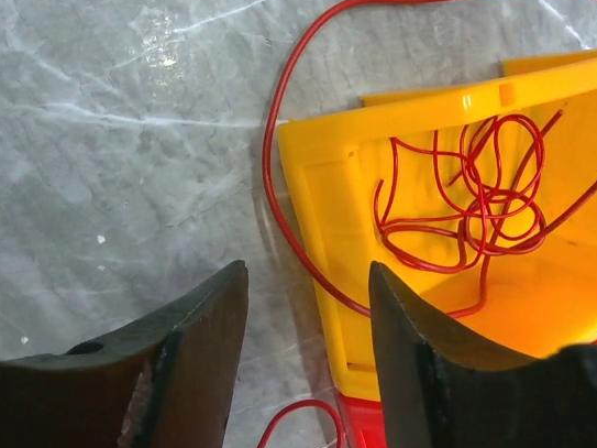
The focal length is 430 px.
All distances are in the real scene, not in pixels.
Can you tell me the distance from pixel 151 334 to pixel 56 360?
0.020 m

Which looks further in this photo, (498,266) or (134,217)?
(498,266)

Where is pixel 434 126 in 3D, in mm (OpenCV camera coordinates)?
(43, -31, 132)

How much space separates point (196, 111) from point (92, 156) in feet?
0.132

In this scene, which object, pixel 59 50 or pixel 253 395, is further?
pixel 253 395

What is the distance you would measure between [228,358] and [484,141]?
0.571 ft

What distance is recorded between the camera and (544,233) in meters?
0.203

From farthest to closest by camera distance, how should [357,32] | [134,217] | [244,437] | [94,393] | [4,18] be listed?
[244,437] → [357,32] → [134,217] → [4,18] → [94,393]

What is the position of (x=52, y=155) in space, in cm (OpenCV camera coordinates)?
(-8.4, -2.3, 15.1)

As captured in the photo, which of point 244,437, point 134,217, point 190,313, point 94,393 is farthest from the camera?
point 244,437

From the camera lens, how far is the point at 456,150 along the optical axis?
22.1cm

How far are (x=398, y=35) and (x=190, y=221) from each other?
12.6cm

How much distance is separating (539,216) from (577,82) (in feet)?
0.289

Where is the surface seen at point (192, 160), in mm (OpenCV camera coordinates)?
(-41, -25, 171)

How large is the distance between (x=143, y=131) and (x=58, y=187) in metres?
0.035

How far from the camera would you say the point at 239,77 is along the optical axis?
17.1 cm

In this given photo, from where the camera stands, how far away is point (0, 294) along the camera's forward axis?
0.154 metres

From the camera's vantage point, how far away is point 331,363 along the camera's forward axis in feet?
0.638

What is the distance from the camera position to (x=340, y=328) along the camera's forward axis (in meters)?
0.182

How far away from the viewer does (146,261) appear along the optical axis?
17.2 centimetres

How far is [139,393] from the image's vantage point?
66 mm

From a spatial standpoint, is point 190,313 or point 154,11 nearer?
point 190,313

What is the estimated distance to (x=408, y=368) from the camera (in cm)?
8.1
